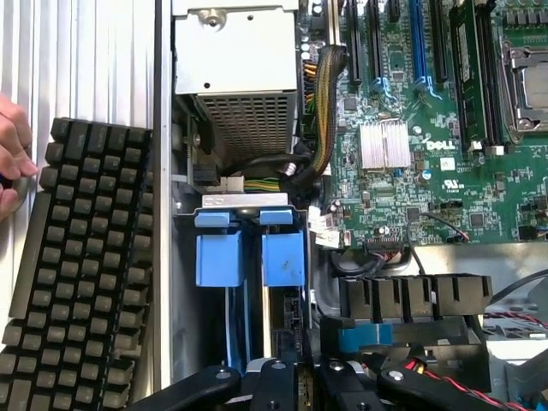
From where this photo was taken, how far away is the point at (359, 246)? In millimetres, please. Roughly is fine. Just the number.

311

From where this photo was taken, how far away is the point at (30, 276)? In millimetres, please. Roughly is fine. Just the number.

304

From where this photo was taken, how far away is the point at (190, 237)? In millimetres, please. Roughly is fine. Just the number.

191

